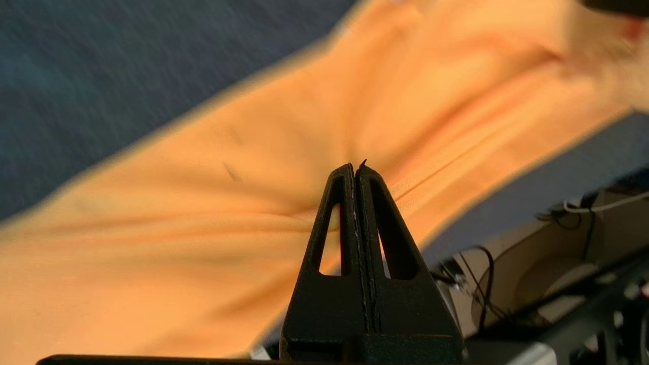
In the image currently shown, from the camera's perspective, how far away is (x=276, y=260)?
0.18 metres

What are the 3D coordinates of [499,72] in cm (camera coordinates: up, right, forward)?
(6.0, 9.3, 17.4)

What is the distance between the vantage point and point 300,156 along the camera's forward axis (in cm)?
16.6

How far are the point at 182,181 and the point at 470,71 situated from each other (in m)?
0.15

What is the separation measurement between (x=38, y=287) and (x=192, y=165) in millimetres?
96

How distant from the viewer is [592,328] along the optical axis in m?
0.34

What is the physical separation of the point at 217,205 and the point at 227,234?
16mm

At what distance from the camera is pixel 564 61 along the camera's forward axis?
17.8 centimetres

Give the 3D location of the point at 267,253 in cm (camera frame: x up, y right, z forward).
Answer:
(-3.6, -2.9, 17.3)

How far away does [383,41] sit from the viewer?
0.16m

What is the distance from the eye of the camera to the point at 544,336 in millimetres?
316

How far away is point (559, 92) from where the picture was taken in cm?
17.9

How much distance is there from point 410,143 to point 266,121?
7.3 centimetres

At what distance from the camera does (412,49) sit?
0.528 feet

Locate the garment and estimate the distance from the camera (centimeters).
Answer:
(203, 212), 16.5 centimeters
